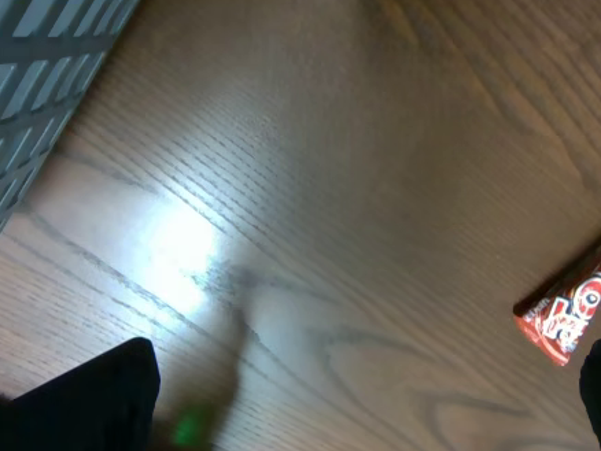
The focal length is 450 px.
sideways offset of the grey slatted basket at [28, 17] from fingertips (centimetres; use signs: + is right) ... -10.4
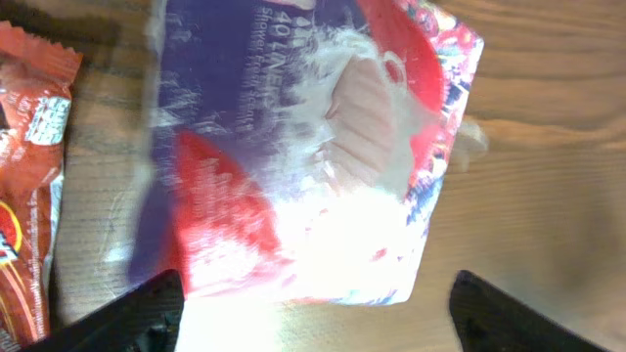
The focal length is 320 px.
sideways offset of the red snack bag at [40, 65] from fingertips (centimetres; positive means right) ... -9.1
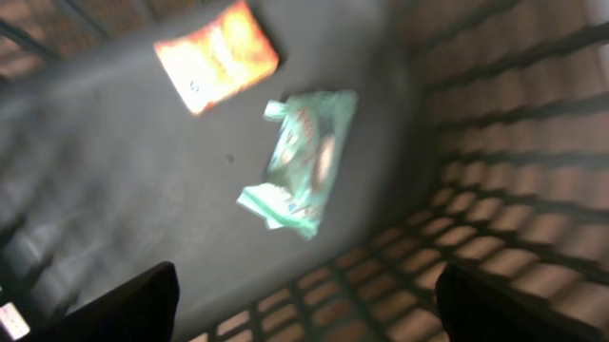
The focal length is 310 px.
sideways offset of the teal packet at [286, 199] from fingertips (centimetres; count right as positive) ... -1.7
